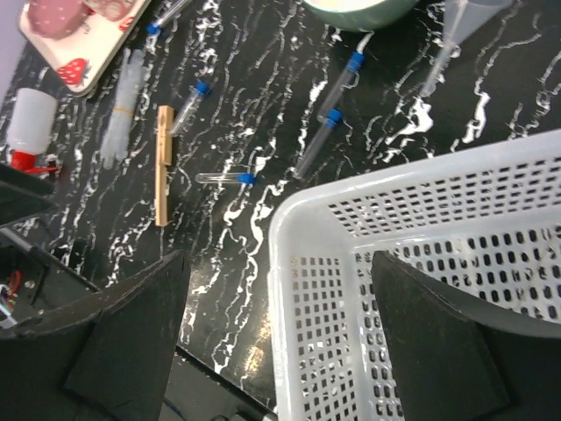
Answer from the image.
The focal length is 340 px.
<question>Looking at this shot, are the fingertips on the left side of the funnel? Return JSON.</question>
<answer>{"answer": true}</answer>
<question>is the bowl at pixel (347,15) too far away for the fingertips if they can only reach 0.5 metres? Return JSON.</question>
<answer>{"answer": false}</answer>
